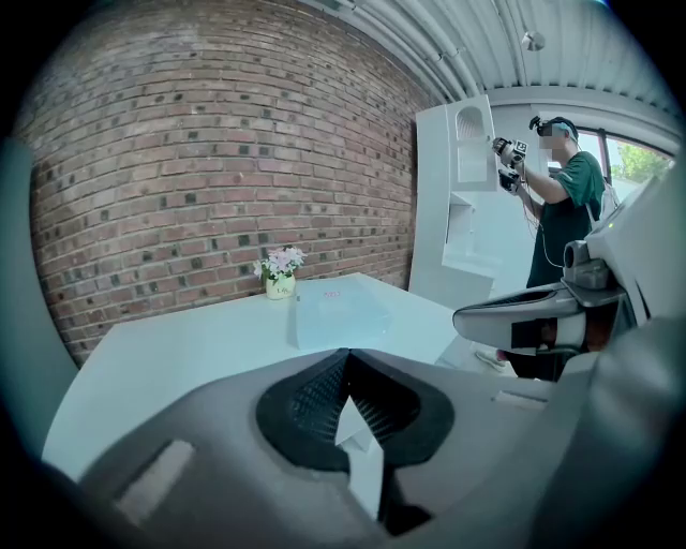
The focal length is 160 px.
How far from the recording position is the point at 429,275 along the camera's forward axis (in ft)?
3.614

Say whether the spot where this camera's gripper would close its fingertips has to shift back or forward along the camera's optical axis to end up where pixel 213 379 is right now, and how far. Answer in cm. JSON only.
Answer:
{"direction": "forward", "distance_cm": 13.1}

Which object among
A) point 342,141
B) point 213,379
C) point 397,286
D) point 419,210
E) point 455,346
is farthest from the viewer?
point 397,286

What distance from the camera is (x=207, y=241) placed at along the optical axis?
0.474 m

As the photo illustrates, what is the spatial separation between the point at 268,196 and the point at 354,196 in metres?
0.439

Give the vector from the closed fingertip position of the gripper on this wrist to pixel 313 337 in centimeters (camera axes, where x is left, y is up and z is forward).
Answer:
(7.9, -9.7, 24.0)

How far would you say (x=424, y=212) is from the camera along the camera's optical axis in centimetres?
103.4

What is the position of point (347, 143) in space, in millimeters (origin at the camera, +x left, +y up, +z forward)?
(-17, 656, 697)

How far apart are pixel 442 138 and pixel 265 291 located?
54.49 inches

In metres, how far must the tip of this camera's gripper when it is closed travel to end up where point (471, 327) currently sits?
0.103

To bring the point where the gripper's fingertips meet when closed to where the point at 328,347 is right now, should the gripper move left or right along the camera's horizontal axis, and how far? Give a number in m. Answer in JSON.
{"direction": "left", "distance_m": 0.046}

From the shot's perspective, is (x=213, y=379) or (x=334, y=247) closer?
(x=213, y=379)

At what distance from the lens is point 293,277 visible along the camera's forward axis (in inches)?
24.49

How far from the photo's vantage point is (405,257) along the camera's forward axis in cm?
125.1

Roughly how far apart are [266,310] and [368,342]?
1.163 feet

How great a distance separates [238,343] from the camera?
1.154 ft

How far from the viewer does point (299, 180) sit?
0.621 m

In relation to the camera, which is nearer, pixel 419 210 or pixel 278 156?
pixel 278 156

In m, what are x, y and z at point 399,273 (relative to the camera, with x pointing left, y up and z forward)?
(-0.437, -0.019, 1.250)

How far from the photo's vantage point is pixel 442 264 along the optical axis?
101.2 centimetres

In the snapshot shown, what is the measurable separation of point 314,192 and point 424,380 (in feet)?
2.483

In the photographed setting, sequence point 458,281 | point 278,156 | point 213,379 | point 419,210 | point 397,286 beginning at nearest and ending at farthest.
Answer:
point 213,379, point 278,156, point 458,281, point 419,210, point 397,286

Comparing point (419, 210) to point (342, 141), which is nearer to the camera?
point (342, 141)

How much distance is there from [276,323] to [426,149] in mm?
1346

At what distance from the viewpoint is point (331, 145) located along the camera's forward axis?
2.146 ft

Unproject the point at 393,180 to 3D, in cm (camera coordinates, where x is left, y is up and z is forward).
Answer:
(-32.5, 60.0, 95.9)

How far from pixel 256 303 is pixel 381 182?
0.927 metres
